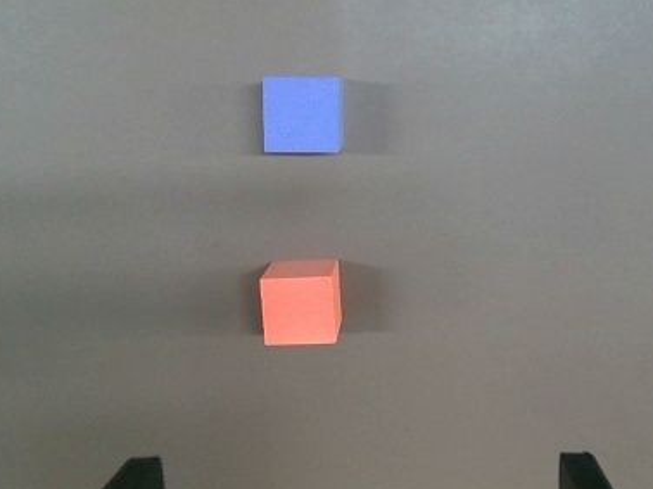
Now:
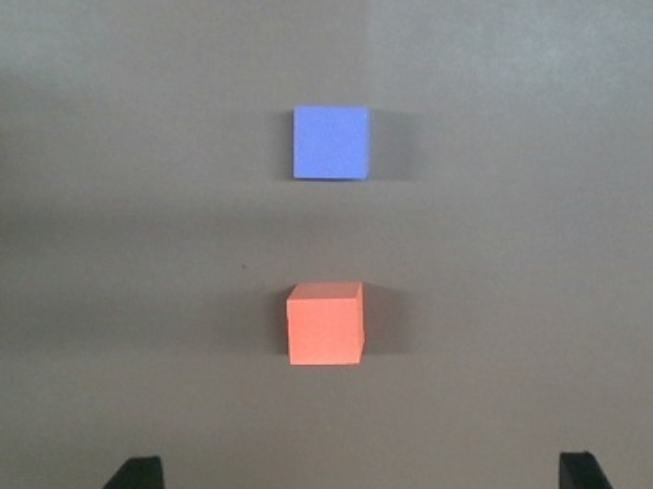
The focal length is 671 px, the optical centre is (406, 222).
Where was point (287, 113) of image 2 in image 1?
[256, 84]
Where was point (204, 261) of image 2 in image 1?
[174, 240]
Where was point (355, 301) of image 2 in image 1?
[330, 279]
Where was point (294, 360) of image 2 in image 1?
[269, 340]
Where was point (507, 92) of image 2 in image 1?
[485, 60]
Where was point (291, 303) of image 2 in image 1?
[264, 282]
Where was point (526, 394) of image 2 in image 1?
[507, 371]
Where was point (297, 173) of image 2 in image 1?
[268, 147]
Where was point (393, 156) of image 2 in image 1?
[367, 128]
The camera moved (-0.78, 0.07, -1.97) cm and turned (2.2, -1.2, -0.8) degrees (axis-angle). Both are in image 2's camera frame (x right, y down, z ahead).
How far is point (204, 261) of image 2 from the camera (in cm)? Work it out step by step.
Match in image 1: (174, 240)
Lens distortion: small
Corrected for the turn = (174, 240) rotated by (-2.2, 1.2, 0.8) degrees = (189, 262)
Disparity in x = 189 - 204 = -15 px
Pixels from centre = 189 - 406 = -217 px
Depth = (focal length * move right - pixels from centre * move ahead) / disparity = (671 * (-0.78) - (-217) * (-1.97)) / (-15) = (-523.38 - 427.49) / (-15) = -950.87 / (-15) = 63.4 cm
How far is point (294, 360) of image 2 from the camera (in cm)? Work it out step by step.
Match in image 1: (269, 340)
Lens distortion: small
Corrected for the turn = (269, 340) rotated by (-2.2, 1.2, 0.8) degrees = (281, 364)
Disparity in x = 281 - 294 = -13 px
Pixels from centre = 281 - 406 = -125 px
Depth = (focal length * move right - pixels from centre * move ahead) / disparity = (671 * (-0.78) - (-125) * (-1.97)) / (-13) = (-523.38 - 246.25) / (-13) = -769.63 / (-13) = 59.2 cm
